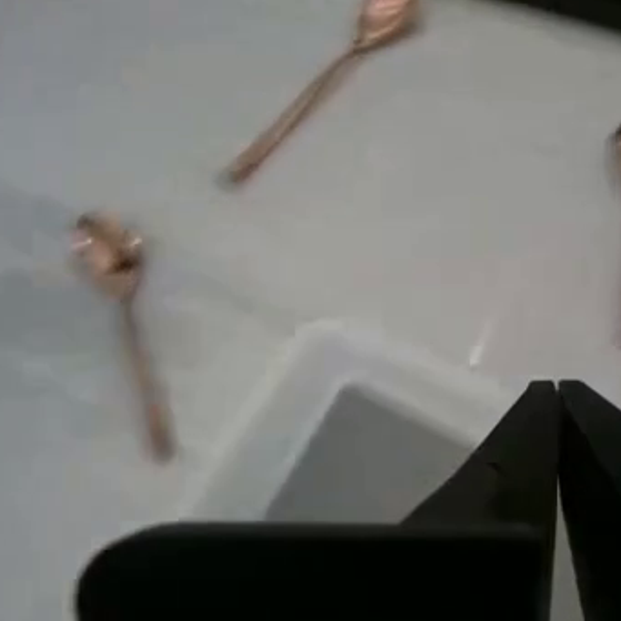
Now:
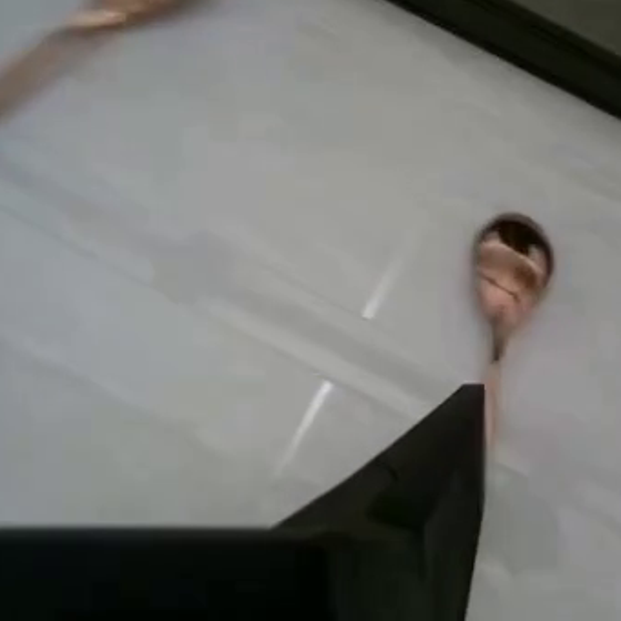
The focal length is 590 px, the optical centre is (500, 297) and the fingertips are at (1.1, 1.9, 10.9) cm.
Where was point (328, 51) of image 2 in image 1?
[500, 42]
